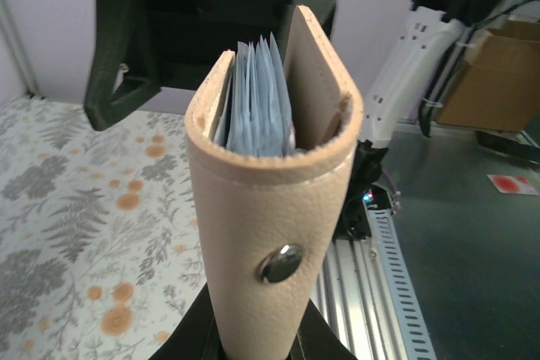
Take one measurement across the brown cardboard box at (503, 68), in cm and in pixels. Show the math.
Real size ≈ 26.5 cm
Edge pixels: (496, 129), (510, 21)
Size in pixels = √((510 - 496)² + (129 - 21)²) = 109 px
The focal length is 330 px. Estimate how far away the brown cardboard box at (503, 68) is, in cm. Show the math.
Depth = focal length × real size / size in pixels = 330 × 26.5 / 109 = 80.2 cm
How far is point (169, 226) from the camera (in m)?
0.550
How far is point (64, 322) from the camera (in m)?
0.423
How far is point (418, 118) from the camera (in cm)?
83.7
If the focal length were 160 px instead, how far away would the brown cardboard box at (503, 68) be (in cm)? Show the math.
Depth = focal length × real size / size in pixels = 160 × 26.5 / 109 = 38.9 cm
